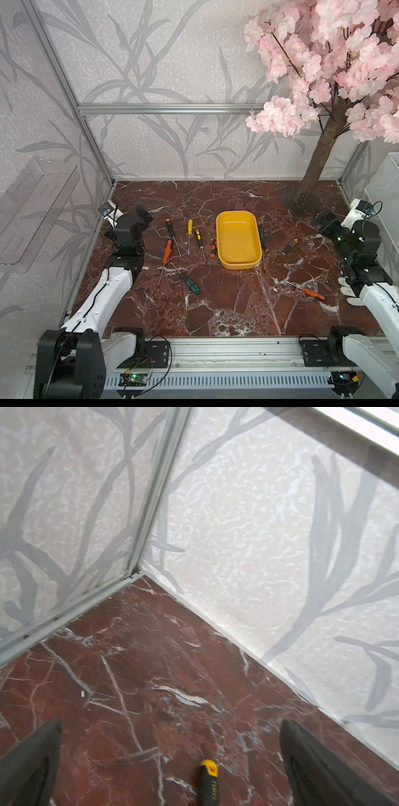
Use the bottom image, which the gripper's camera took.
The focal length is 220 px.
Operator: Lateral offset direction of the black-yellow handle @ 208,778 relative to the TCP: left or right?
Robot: right
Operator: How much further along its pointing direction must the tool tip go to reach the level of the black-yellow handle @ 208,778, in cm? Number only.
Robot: 9.4
